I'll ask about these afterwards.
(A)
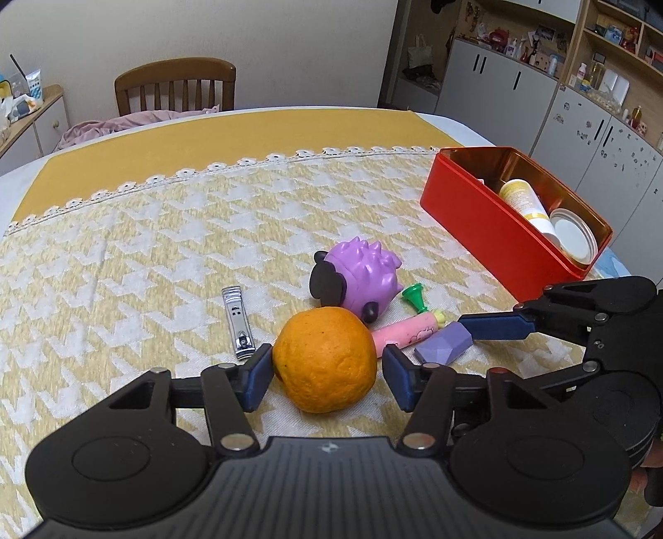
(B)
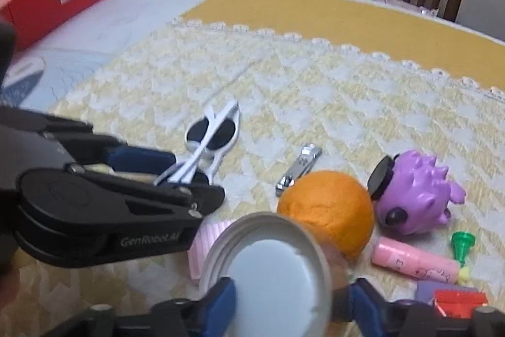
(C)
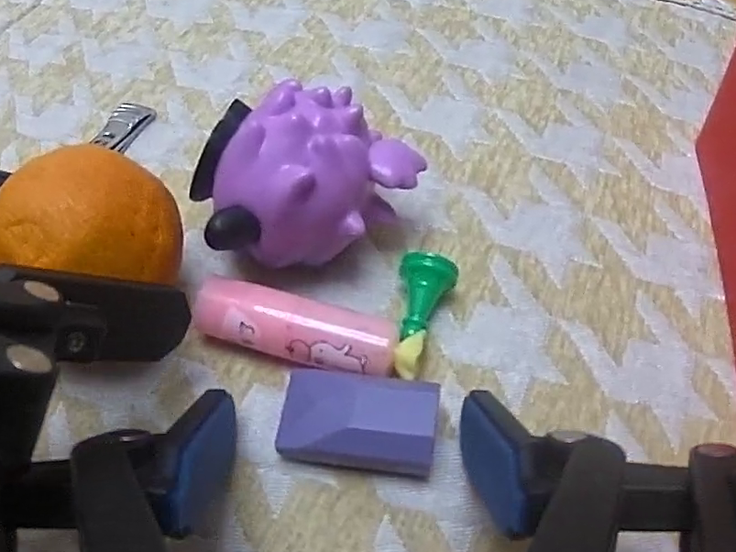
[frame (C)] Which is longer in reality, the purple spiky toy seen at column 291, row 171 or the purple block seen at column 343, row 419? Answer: The purple spiky toy
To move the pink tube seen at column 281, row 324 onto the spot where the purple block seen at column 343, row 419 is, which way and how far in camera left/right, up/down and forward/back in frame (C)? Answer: Right 16 millimetres; down 20 millimetres; back 18 millimetres
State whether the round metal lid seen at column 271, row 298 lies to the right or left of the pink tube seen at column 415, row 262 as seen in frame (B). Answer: Left
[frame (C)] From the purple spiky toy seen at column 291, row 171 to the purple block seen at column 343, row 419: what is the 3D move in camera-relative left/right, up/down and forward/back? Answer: Right 13 millimetres; down 58 millimetres; back 14 millimetres
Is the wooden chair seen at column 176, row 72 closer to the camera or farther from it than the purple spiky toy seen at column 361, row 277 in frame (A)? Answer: Farther
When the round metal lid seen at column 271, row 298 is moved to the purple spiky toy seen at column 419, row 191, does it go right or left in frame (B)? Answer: Right
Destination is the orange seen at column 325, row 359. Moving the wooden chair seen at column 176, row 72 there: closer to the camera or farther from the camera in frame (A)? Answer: Closer
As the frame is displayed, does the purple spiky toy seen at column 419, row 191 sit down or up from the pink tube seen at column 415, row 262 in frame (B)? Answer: Up
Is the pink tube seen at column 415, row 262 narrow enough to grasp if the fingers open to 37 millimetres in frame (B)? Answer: Yes
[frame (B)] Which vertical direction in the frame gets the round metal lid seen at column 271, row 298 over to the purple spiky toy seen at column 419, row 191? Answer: Up
